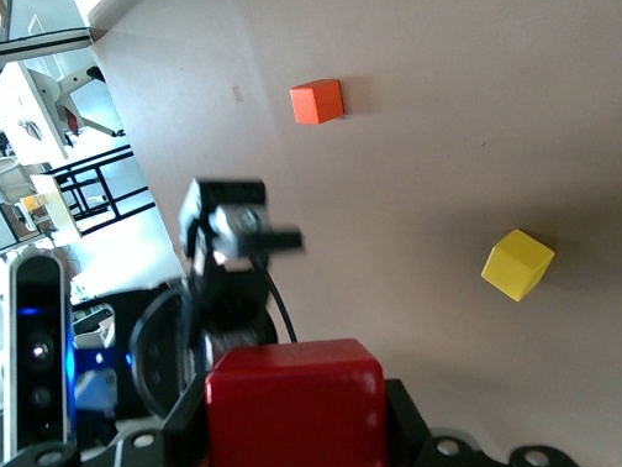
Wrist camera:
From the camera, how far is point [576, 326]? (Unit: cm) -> about 52 cm
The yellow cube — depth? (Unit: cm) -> about 49 cm
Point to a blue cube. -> not in view
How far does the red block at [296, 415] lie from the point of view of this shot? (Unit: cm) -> about 13 cm
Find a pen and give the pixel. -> pen not found
